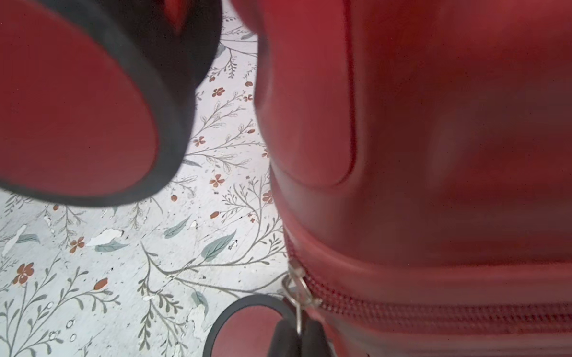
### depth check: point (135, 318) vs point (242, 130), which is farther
Point (242, 130)

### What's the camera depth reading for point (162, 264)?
Approximately 10.5 inches

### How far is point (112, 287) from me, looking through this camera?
Approximately 10.5 inches

